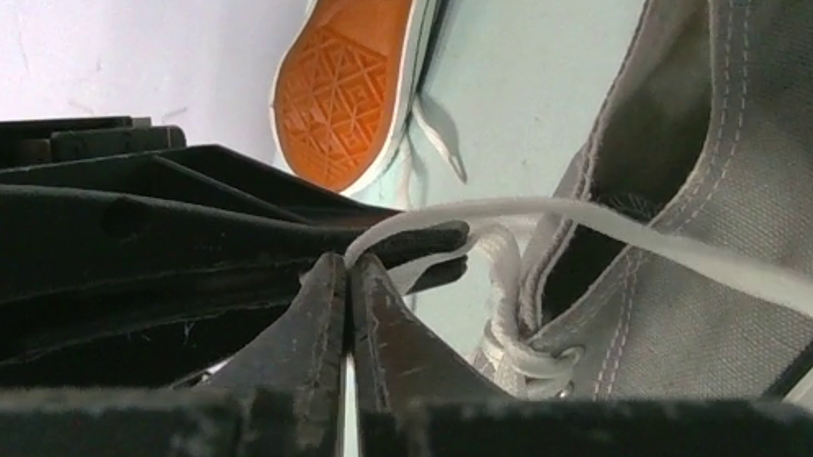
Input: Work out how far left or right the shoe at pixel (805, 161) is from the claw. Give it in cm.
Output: right by 8.3
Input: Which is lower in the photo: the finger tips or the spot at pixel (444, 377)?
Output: the spot at pixel (444, 377)
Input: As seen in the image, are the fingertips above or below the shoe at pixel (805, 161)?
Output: below
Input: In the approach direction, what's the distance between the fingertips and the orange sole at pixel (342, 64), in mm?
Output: 228
